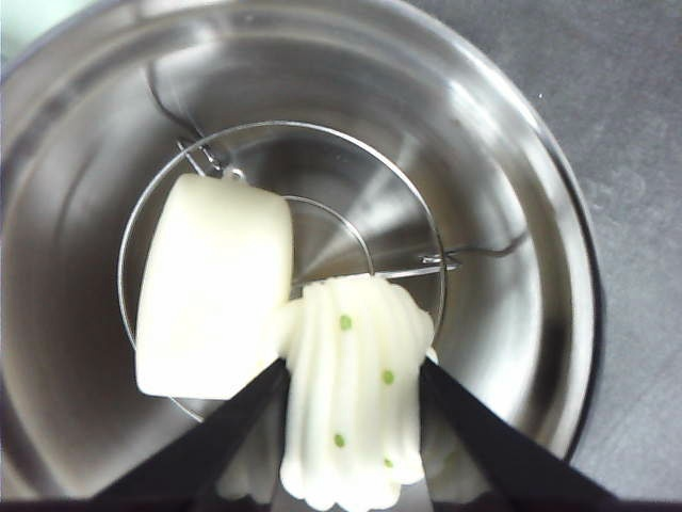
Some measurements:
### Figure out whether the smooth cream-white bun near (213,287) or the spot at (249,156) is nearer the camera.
smooth cream-white bun near (213,287)

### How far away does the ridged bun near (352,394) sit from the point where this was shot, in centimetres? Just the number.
10.6

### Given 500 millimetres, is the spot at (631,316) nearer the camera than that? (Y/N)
Y

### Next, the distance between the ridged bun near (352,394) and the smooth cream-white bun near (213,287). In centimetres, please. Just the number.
5.4

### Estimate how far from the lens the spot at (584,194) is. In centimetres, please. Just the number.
23.8

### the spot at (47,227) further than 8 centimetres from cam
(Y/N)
Y

